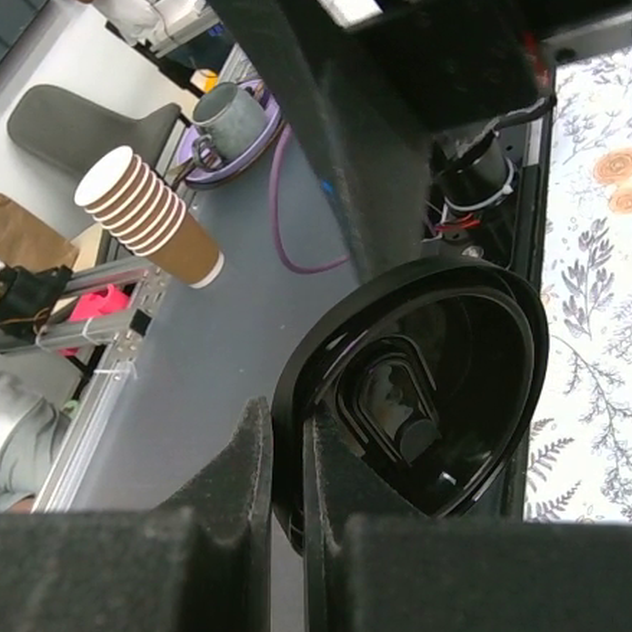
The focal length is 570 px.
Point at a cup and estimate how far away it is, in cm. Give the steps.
Position in the image: (229, 120)
Edge pixels: (193, 155), (251, 97)
Size in pixels = √((251 − 193)² + (155 − 97)²) = 82 px
Actual size ≈ 11.5 cm
Distance = focal length × actual size / size in pixels = 570 × 11.5 / 82 = 79.9 cm
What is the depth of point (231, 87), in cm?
78.6
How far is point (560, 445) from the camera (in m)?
0.375
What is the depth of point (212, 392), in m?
0.621
